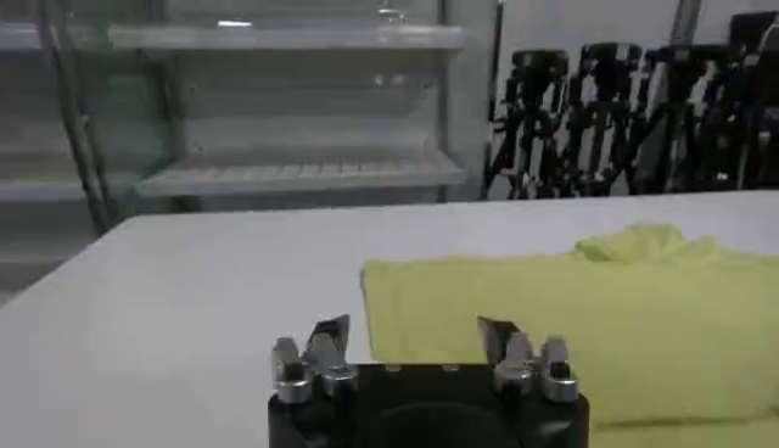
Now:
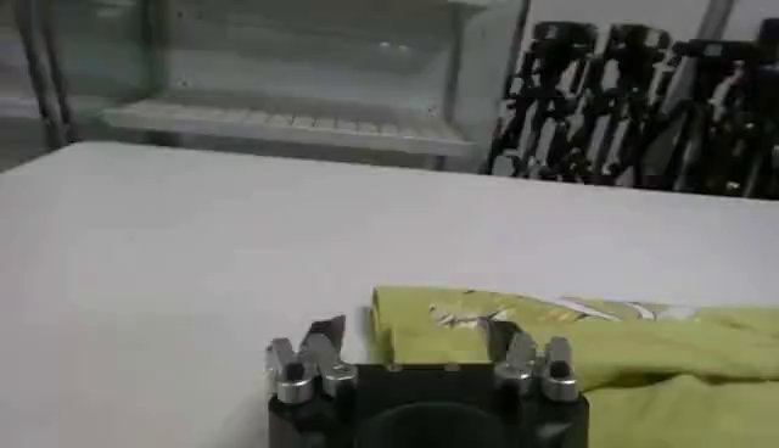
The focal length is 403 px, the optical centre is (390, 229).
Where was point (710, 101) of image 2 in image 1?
[688, 101]
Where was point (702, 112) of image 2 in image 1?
[684, 112]
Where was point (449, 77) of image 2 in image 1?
[440, 110]
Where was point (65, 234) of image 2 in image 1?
[136, 296]
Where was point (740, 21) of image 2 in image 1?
[709, 20]
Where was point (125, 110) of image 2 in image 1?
[153, 180]
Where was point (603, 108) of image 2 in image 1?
[586, 122]
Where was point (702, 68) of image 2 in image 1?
[674, 73]
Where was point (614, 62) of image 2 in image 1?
[590, 78]
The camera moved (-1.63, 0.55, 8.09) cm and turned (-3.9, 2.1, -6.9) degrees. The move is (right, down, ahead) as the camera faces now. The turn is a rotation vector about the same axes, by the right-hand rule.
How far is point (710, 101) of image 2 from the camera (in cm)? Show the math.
In image 1: (688, 101)
Lens distortion: small
Corrected for the turn = (688, 101) rotated by (3.9, -2.1, 6.9) degrees = (686, 110)
Parallax in x = 686 - 710 = -24 px
Pixels from centre = 686 - 390 = 296 px
Depth = (focal length * move right - pixels from centre * move ahead) / parallax = (403 * (-1.63) - 296 * 8.09) / (-24) = (-656.89 - 2394.64) / (-24) = -3051.53 / (-24) = 127.1 cm
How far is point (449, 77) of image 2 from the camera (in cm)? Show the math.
In image 1: (440, 110)
Lens distortion: small
Corrected for the turn = (440, 110) rotated by (3.9, -2.1, 6.9) degrees = (442, 86)
Parallax in y = 86 - 77 = 9 px, too small to triangulate
Estimated depth ≈ 131.0 cm
